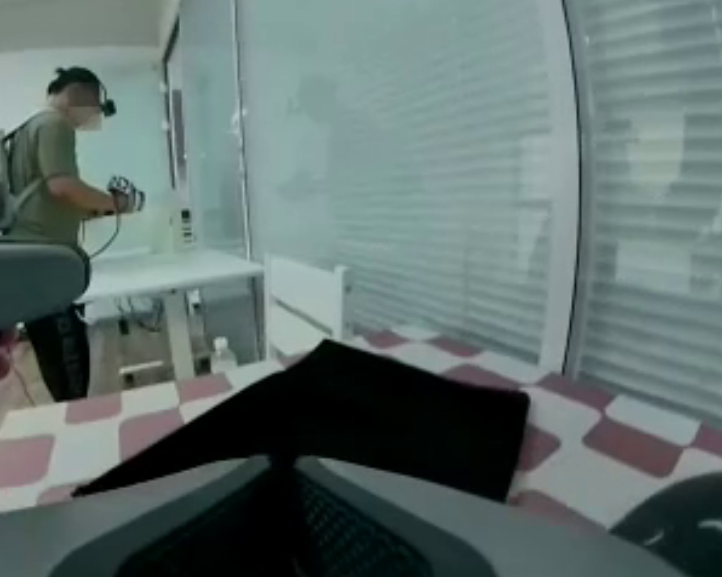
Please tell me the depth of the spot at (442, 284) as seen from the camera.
60.2 cm.
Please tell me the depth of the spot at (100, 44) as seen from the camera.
214.8 cm.
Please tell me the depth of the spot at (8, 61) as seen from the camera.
175.0 cm.
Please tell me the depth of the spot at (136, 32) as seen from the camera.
228.4 cm.
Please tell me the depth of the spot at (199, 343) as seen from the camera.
215.7 cm.
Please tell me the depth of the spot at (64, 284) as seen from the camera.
10.7 cm.
